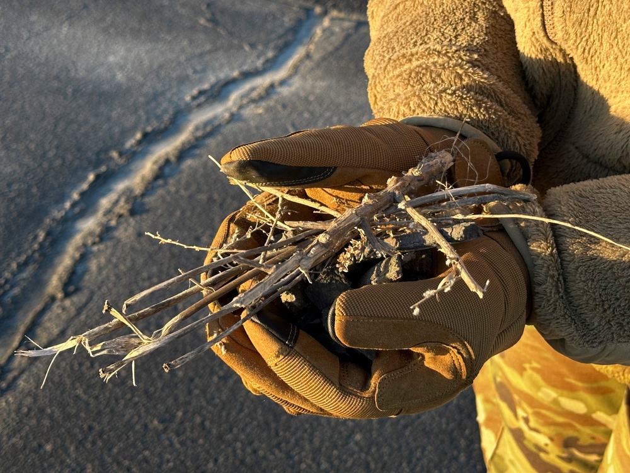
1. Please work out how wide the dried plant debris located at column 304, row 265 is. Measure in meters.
The dried plant debris located at column 304, row 265 is roughly 0.105 m across.
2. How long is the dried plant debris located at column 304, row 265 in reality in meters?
Based on the photo, the length of the dried plant debris located at column 304, row 265 is estimated at 0.310 m.
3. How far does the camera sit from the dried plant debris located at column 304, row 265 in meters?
The depth of the dried plant debris located at column 304, row 265 is 0.458 m.
